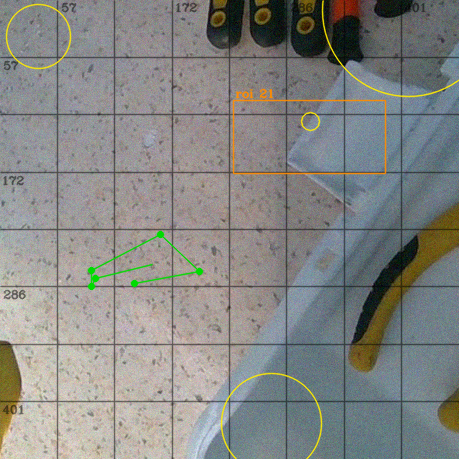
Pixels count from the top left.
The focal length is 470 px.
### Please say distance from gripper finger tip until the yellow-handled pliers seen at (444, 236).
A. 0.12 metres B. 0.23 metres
A. 0.12 metres

